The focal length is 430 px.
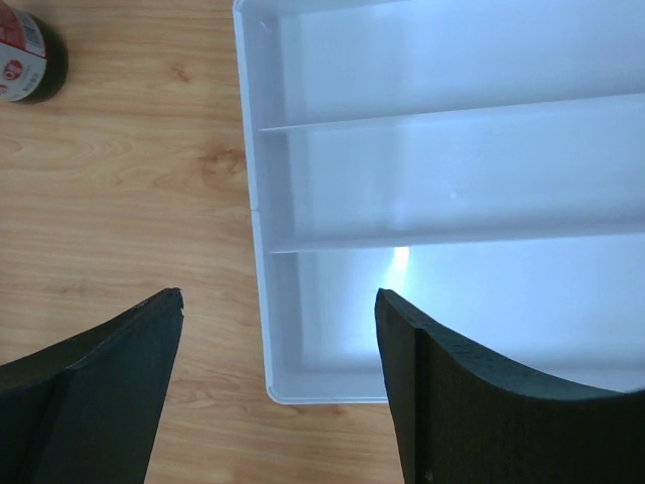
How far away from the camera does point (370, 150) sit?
1.000ft

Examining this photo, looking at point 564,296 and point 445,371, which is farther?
point 564,296

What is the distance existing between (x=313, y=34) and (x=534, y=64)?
0.15m

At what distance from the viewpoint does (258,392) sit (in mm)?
343

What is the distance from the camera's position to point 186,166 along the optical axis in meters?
0.32

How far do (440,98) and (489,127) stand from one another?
0.123 ft

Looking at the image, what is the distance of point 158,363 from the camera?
12.0 centimetres

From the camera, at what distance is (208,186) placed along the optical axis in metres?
0.32

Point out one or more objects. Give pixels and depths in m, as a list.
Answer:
- white tray [476, 171]: 0.301 m

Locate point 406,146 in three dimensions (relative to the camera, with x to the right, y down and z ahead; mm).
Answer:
(57, -66, 302)

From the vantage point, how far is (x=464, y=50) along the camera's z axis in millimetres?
289

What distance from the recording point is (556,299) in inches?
12.22

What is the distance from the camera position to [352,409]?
33.8 centimetres

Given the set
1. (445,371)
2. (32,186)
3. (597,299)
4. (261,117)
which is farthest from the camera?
(32,186)

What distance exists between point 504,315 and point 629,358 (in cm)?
8.9

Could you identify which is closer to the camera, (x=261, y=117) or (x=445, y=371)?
(x=445, y=371)

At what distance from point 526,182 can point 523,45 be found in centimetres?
8.8

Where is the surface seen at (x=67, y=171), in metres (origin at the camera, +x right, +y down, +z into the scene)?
(-0.201, -0.055, 0.326)
